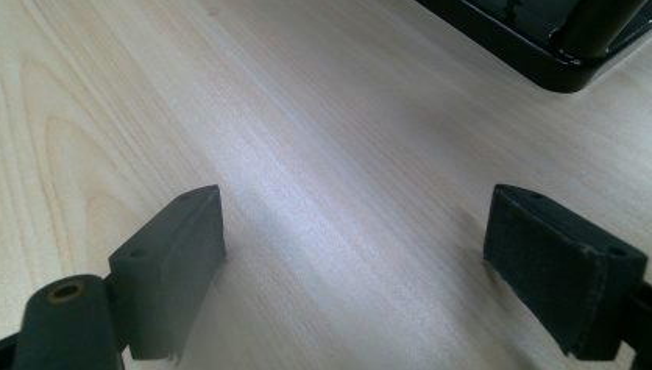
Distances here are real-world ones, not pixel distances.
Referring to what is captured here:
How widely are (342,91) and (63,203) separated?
0.106 m

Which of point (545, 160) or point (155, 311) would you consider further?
point (545, 160)

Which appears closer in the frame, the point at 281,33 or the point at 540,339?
the point at 540,339

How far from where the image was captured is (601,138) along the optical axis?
0.122m

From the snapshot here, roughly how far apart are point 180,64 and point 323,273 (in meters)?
0.107

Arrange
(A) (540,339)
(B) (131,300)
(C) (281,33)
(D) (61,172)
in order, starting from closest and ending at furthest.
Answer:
(B) (131,300), (A) (540,339), (D) (61,172), (C) (281,33)

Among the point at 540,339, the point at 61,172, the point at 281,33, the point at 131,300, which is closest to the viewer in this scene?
the point at 131,300

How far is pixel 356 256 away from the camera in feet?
0.336

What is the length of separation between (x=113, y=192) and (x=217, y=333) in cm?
6.1

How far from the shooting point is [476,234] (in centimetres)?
10.5

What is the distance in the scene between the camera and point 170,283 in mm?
63

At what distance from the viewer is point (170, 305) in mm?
63

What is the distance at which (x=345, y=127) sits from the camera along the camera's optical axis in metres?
0.126

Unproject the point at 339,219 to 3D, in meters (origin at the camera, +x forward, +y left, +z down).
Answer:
(0.108, -0.004, 0.011)

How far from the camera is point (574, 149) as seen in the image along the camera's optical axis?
12.0 cm

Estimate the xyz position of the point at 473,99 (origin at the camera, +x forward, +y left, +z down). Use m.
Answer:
(0.131, -0.057, -0.033)

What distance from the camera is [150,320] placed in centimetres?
6.1

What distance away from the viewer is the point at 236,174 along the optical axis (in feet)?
0.384

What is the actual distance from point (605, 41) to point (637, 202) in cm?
5.6

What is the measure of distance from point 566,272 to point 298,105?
0.326ft

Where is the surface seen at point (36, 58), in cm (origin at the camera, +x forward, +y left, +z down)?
(14.6, 12.6, -5.5)
